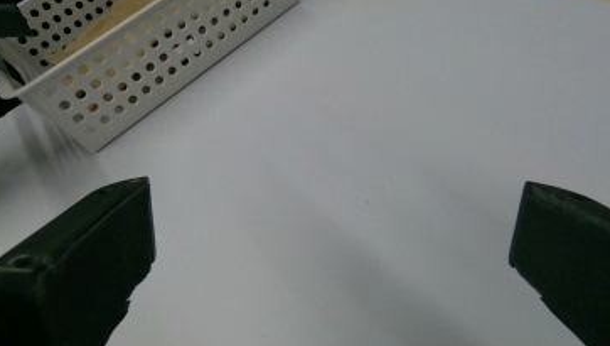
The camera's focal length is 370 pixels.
How much distance separates the camera from the basket at (172, 43)? Reply in plain English.
From the lens, the basket at (172, 43) is about 324 millimetres away.
the depth at point (85, 63)? Reply in plain English.
Relative to the camera, point (85, 63) sits at a depth of 282 millimetres.
How far is point (154, 311) from where the picture was taken? Reply in plain English.
In this image, the depth of point (154, 311) is roughly 225 millimetres.
Farther one, point (115, 206) or point (605, 12)? Reply in plain English.
Of point (115, 206) and point (605, 12), the one farther from the camera is point (605, 12).
Please estimate how far point (115, 206) lies from the basket at (172, 43). Reply in plain English.
The real-world distance between point (115, 206) and the basket at (172, 43) is approximately 294 millimetres.
How far would I have to move to get from point (85, 63) to point (107, 147) in a straight line? Reply in plain English.
Measured point to point, point (85, 63) and point (107, 147) are 83 millimetres apart.
